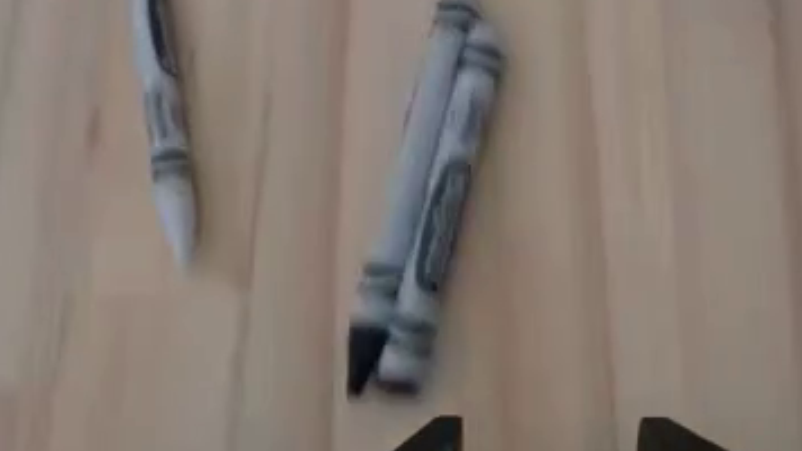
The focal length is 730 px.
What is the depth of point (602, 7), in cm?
15.6
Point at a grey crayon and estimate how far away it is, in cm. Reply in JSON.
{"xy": [406, 359], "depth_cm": 14.1}
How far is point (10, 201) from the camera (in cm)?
17.7
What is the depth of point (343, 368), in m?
0.149
